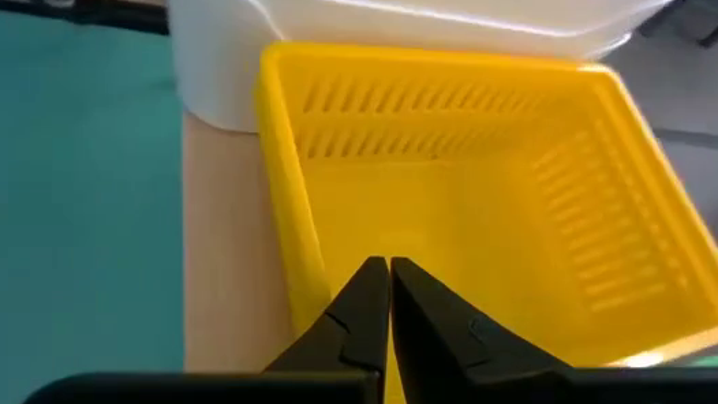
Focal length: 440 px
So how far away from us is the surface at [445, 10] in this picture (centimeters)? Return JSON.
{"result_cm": 15}
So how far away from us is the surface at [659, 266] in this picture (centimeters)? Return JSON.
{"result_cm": 18}
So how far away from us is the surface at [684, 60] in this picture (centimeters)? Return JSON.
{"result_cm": 252}
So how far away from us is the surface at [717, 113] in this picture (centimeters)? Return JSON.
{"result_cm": 237}
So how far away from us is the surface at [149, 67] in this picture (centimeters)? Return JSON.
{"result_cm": 36}
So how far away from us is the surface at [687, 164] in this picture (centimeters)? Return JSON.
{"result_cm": 206}
